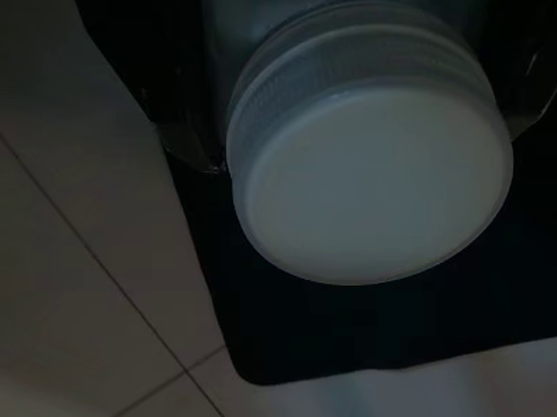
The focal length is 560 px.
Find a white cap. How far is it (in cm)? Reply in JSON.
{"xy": [369, 153], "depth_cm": 6.1}
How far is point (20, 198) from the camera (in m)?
0.804
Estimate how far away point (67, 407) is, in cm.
85.6
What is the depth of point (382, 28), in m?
0.062
